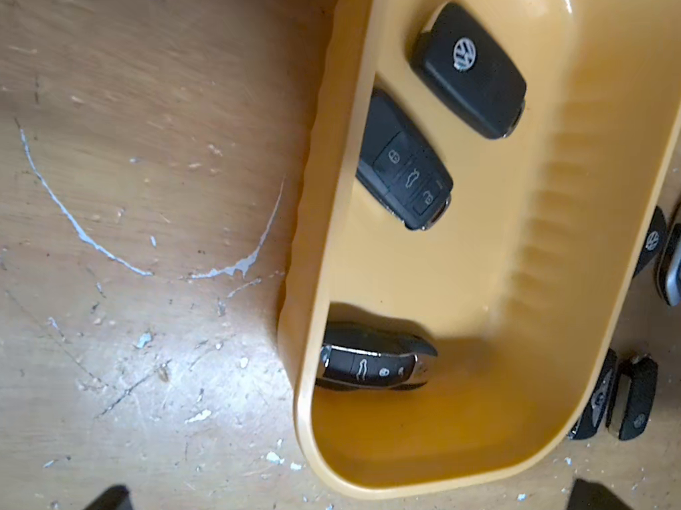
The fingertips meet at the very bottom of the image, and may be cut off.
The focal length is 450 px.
**Give the lateral move that would center the gripper on the black car key located at (465, 67).
(A) 5.7 cm right
(B) 5.7 cm left**
A

**Up or down, and how much, to bring the fingers in line with the black car key located at (465, 67) in the wrist camera picture?
(A) 6.5 cm down
(B) 6.5 cm up**
B

**Compute the distance along the gripper's forward axis from the finger tips to the black car key located at (465, 67).
(A) 7.8 cm
(B) 3.7 cm
(C) 1.7 cm
(D) 16.4 cm**
D

